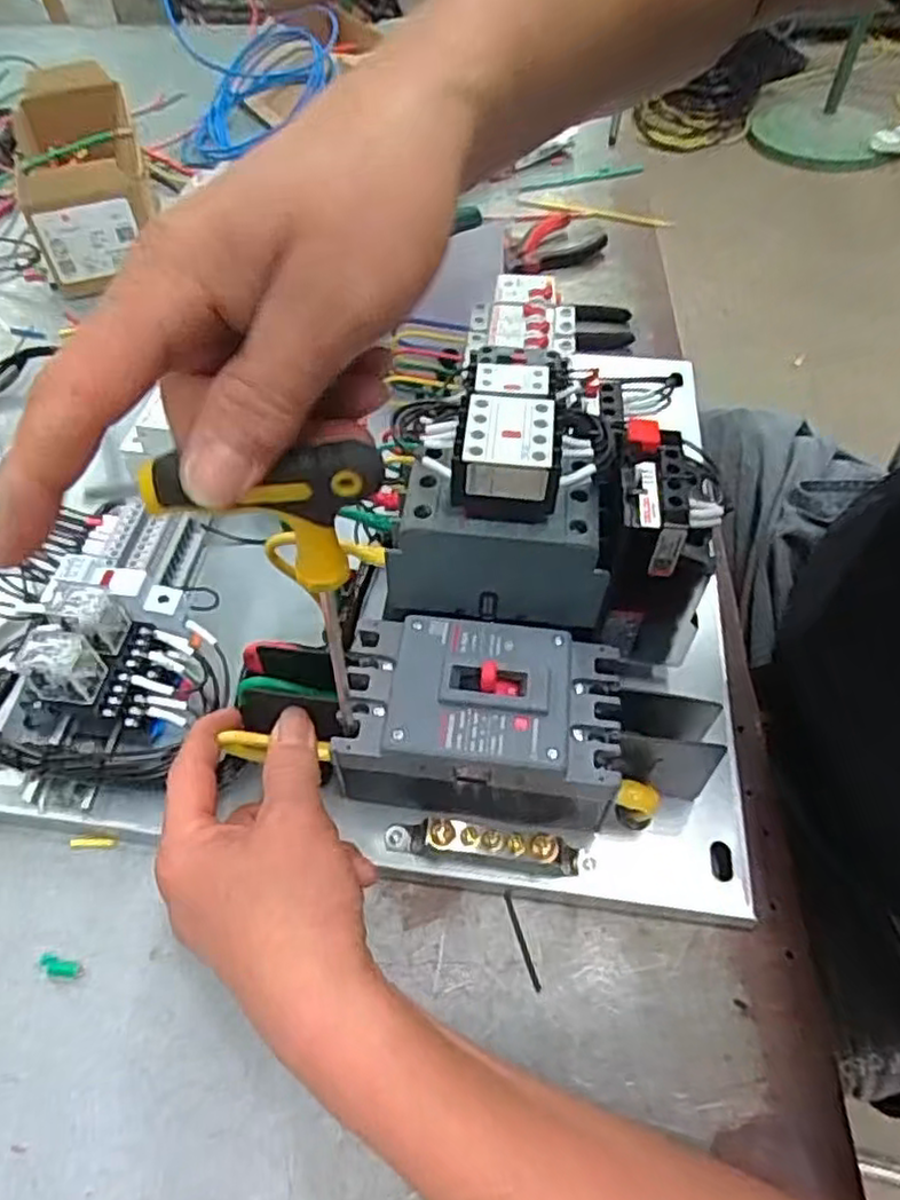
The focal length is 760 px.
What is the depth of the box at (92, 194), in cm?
73.5
